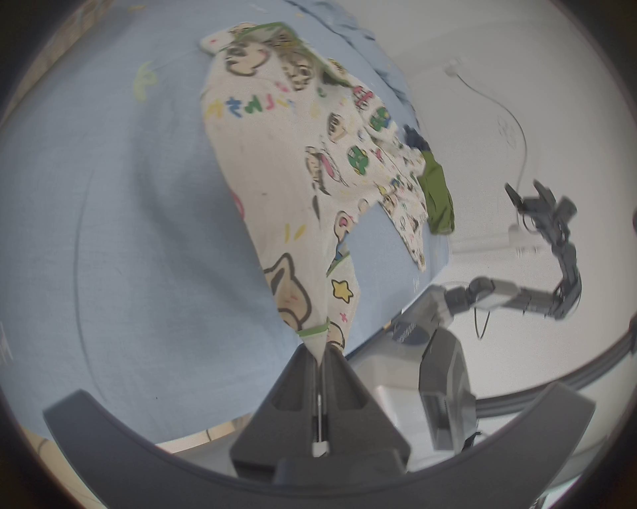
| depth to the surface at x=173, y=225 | 8.7 centimetres |
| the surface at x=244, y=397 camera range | 10.3 centimetres |
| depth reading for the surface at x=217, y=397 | 8.9 centimetres |
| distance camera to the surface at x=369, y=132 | 25.3 centimetres |
